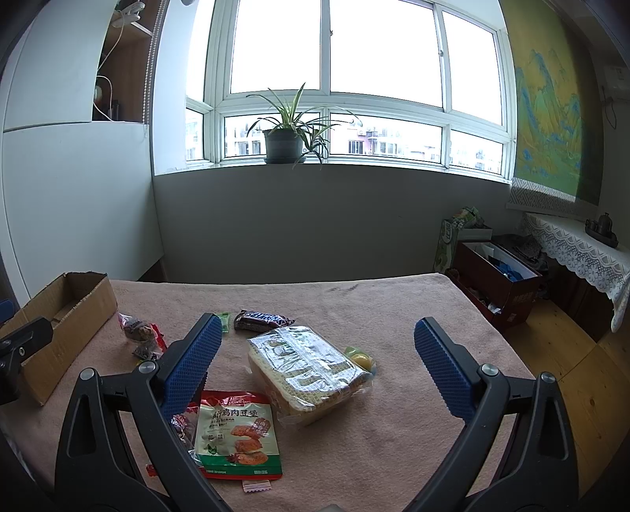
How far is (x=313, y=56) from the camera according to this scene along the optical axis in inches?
48.13

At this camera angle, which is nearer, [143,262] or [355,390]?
[355,390]

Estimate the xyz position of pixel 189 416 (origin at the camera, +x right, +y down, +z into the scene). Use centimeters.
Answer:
(-12.4, 16.5, 17.1)

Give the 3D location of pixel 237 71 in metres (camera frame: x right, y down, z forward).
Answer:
(-0.516, -1.163, 1.220)

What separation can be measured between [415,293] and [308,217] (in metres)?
0.517

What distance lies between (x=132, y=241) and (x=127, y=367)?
1.937 feet

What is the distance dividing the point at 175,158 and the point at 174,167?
4.2cm

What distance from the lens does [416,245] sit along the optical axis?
907mm

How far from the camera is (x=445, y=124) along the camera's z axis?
1414 mm

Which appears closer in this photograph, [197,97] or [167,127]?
[167,127]

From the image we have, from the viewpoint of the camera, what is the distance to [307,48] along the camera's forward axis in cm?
119.3

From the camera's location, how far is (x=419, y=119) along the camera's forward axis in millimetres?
1406

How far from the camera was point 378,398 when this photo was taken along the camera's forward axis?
20.6 centimetres

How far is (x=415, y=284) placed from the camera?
420 mm

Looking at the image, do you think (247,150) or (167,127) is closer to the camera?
(167,127)

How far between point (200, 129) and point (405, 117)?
4.417 feet

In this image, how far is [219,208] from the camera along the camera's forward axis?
2.610 feet

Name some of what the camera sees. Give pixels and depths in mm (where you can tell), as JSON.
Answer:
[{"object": "potted plant", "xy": [285, 138], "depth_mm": 737}, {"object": "pink cloth-covered table", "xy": [393, 315], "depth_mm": 341}, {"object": "wrapped bread loaf", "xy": [307, 364], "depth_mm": 215}, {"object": "red-green snack packet", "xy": [238, 433], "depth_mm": 157}, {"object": "lace-covered shelf", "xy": [582, 252]}, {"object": "red box", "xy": [500, 287], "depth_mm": 551}]
